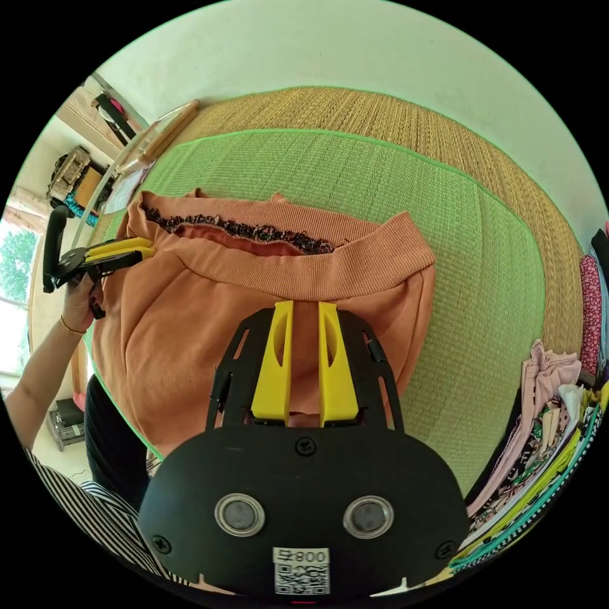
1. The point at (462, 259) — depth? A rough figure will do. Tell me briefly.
The depth is 18 centimeters.
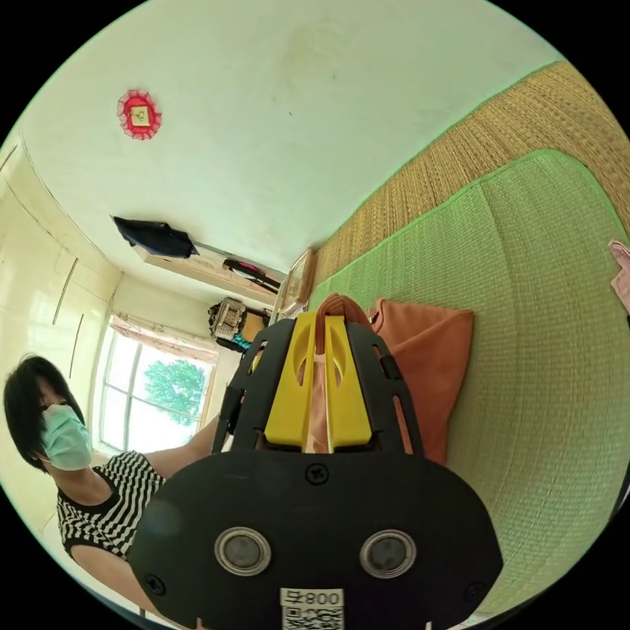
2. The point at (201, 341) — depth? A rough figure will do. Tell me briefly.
The depth is 289 centimeters.
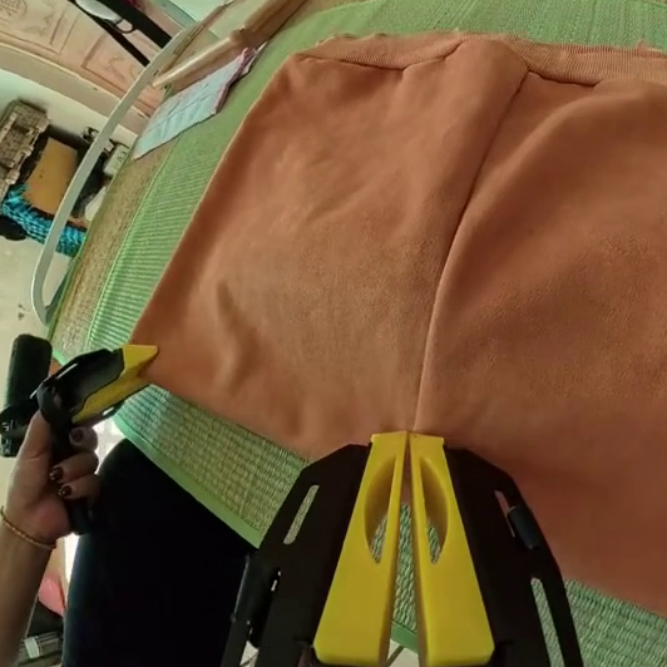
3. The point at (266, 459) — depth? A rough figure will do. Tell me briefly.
The depth is 26 centimeters.
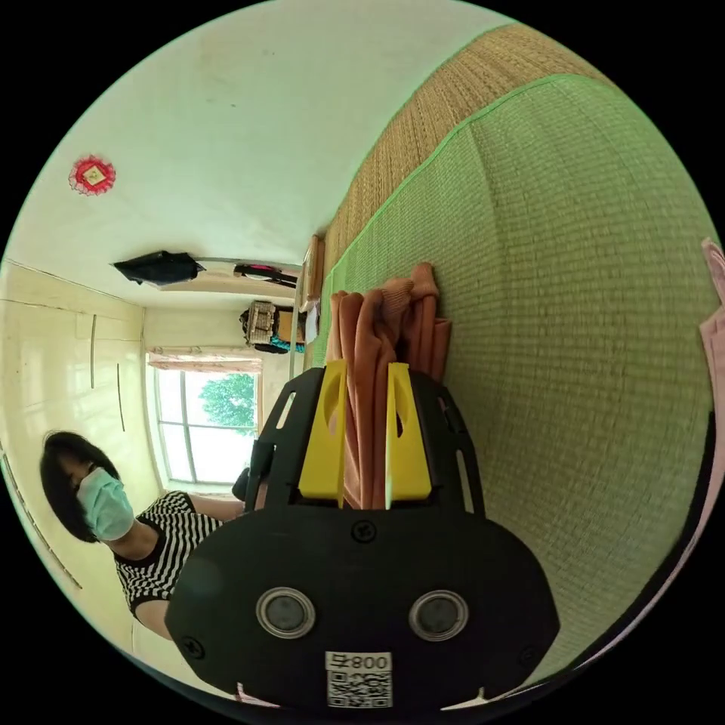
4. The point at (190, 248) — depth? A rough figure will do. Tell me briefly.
The depth is 92 centimeters.
